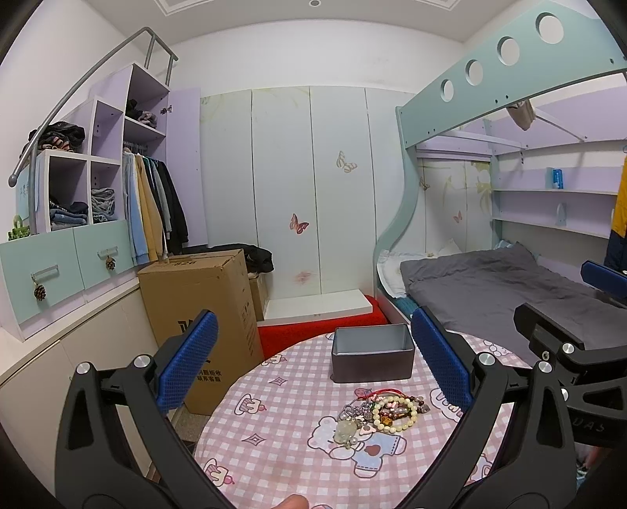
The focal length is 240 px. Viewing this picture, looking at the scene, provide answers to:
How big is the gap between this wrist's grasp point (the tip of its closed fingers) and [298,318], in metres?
1.264

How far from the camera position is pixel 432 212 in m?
1.610

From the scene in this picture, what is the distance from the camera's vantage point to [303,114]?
145.0cm

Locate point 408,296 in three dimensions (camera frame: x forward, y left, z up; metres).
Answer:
(1.301, -0.542, -0.317)

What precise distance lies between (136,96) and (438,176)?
223.0cm

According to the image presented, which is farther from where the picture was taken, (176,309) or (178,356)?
(176,309)

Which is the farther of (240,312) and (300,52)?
(300,52)

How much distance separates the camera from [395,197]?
1.578m

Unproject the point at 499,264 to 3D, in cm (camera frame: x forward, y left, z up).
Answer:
(122.5, -118.9, -14.8)

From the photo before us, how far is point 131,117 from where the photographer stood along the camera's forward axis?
948 millimetres

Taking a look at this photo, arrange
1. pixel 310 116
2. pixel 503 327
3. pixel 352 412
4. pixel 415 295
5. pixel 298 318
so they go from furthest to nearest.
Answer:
1. pixel 310 116
2. pixel 298 318
3. pixel 415 295
4. pixel 503 327
5. pixel 352 412

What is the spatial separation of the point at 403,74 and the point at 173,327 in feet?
7.182

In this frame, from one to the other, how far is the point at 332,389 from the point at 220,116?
5.421 feet

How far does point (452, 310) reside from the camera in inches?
36.79

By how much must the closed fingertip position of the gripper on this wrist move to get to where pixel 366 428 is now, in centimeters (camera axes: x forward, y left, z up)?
(12.8, -7.3, -22.8)

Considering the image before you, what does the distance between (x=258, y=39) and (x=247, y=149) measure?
0.952 meters

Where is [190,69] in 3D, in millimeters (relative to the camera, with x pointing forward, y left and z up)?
(1310, 946, 1308)

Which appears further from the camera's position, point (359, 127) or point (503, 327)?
point (359, 127)

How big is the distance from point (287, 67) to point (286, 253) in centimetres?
133.5

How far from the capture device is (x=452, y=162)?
156.1 cm

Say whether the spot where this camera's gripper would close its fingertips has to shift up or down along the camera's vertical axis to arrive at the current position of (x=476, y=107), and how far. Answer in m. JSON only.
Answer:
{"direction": "up", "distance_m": 0.586}

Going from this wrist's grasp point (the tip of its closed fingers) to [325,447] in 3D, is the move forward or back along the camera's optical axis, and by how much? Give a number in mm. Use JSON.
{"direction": "forward", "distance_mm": 106}

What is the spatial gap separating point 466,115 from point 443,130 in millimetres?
206

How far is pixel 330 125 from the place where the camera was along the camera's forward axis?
4.837ft

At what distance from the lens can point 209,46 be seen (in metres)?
1.294

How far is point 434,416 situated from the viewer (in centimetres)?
25.5

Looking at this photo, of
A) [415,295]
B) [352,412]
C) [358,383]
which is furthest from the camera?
[415,295]
